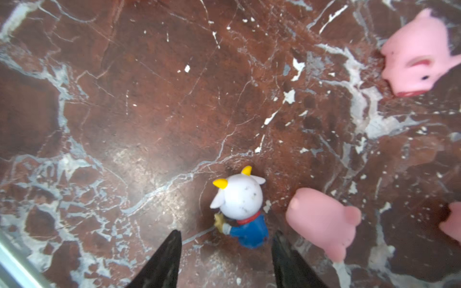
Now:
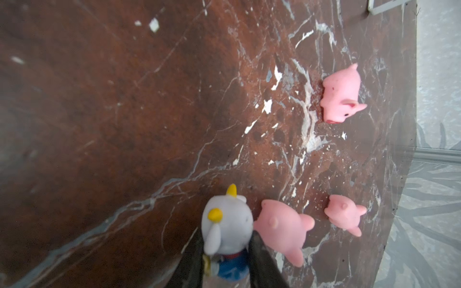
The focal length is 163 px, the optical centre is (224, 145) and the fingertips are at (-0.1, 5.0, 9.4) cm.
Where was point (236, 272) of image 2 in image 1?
[248, 238]
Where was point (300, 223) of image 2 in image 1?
[341, 214]
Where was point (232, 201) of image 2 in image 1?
[241, 176]
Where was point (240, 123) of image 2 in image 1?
[259, 116]
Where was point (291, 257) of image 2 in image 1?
[329, 250]
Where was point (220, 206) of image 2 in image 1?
[231, 178]
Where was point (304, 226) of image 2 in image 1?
[348, 218]
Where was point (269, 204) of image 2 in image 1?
[300, 191]
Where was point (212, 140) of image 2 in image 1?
[232, 132]
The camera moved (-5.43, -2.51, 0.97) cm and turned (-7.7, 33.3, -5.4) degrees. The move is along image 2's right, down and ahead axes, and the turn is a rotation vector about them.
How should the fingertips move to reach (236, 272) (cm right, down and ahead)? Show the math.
In image 1: (248, 238)
Lens distortion: small
With the camera's turn undone = (248, 238) rotated by (7.7, -33.3, 5.4) degrees = (141, 215)
Disparity in x = 141 - 236 = -95 px
Pixels from centre = 141 - 224 = -83 px
Depth = (focal length * move right - pixels from centre * move ahead) / disparity = (163 * (-5.43) - (-83) * 0.97) / (-95) = (-885.09 - (-80.51)) / (-95) = -804.58 / (-95) = 8.5 cm
Right of the camera ~ 0.6 cm
Down from the camera ~ 6.2 cm
Offset = (right, down, depth) - fingertips = (0.6, 6.2, 8.5) - (-0.1, 5.0, 9.4) = (0.7, 1.2, -0.9) cm
Between the fingers? yes
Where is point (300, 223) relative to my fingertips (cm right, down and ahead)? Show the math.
In image 1: (341, 214)
Lens distortion: small
With the camera's turn undone = (341, 214) rotated by (7.7, -33.3, 5.4) degrees = (224, 184)
Disparity in x = 224 - 300 = -76 px
Pixels from centre = 224 - 224 = 0 px
Depth = (focal length * move right - pixels from centre * move ahead) / disparity = (163 * (-5.43) - 0 * 0.97) / (-76) = (-885.09 - 0) / (-76) = -885.09 / (-76) = 11.6 cm
Right of the camera ~ 5.4 cm
Down from the camera ~ 5.2 cm
Offset = (right, down, depth) - fingertips = (5.4, 5.2, 11.6) - (-0.1, 5.0, 9.4) = (5.5, 0.2, 2.2) cm
Between the fingers? no
